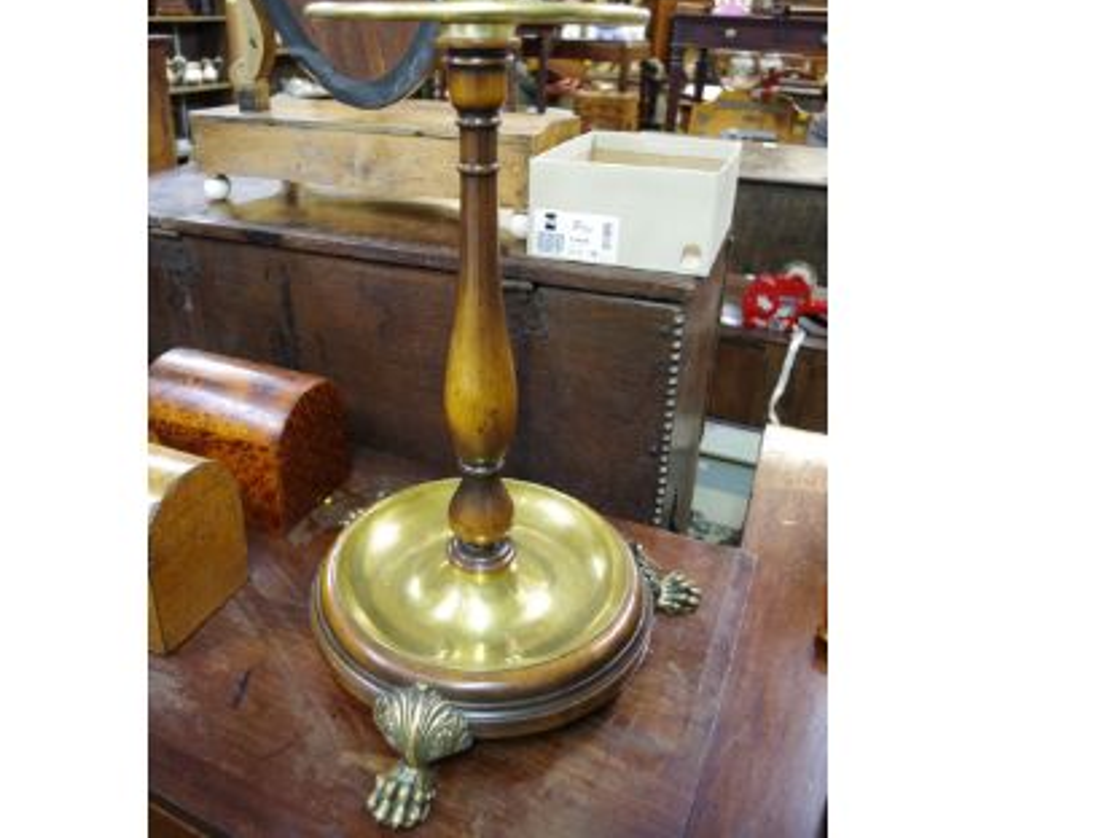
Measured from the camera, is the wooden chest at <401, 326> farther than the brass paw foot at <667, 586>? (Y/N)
Y
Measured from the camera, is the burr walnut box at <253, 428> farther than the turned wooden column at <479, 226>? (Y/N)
Y
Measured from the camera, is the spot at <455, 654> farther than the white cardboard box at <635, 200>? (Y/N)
N
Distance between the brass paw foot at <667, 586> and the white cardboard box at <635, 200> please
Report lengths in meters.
Just about 0.421 meters.
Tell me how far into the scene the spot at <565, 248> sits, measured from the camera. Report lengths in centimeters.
The camera is 122.5 centimeters from the spot at <565, 248>.
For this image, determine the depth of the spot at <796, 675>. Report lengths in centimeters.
About 100.2 centimeters.
